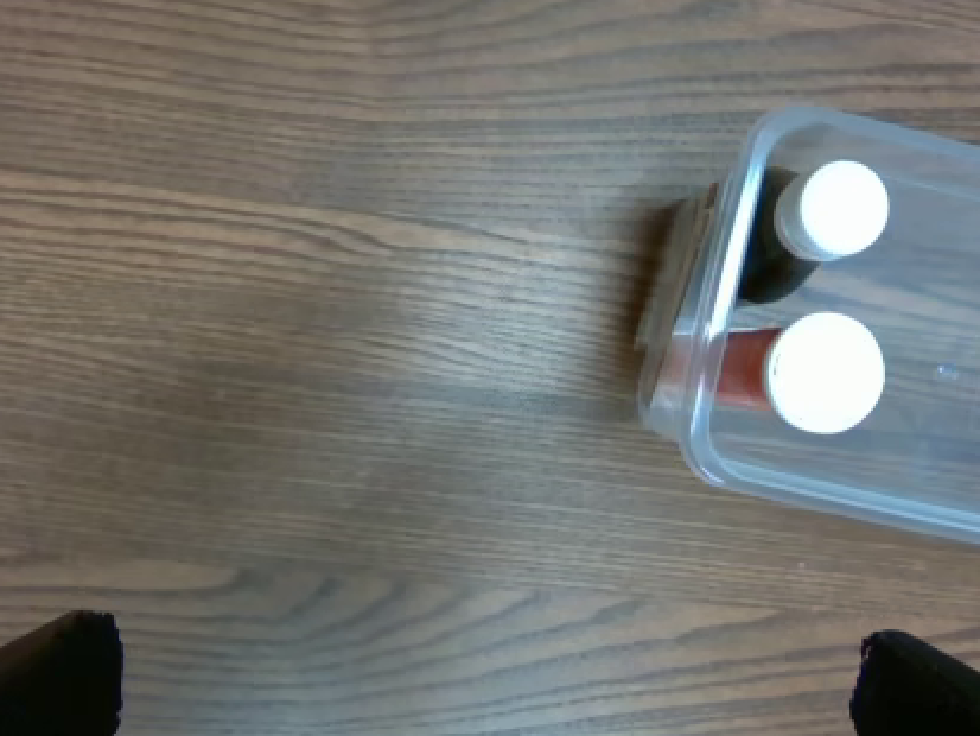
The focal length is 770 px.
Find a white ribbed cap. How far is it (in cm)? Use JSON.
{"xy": [831, 202], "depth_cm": 23.8}
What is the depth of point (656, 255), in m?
0.353
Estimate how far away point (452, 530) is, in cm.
34.9
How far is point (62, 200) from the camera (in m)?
0.326
